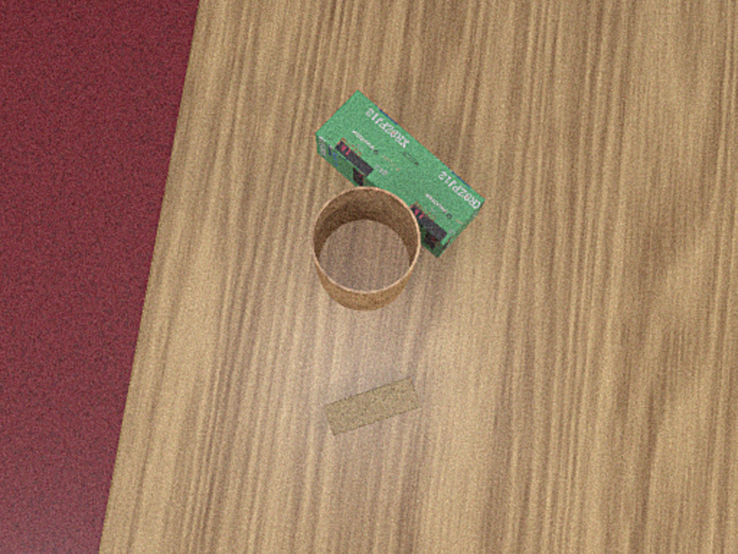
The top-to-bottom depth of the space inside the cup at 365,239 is 7.3 cm.
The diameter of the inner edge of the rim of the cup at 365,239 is 6.6 cm.
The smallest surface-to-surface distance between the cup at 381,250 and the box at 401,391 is 5.3 cm.
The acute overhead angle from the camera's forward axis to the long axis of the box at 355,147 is 53 degrees.
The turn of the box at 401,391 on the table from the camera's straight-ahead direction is 67 degrees.
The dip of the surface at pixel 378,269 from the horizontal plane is 0 degrees.
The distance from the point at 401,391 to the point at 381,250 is 10.2 cm.
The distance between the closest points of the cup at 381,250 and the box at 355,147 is 0.4 cm.
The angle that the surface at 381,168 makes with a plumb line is 90 degrees.
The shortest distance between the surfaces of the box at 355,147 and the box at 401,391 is 8.8 cm.
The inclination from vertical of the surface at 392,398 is 90 degrees.
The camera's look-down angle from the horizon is 79 degrees.
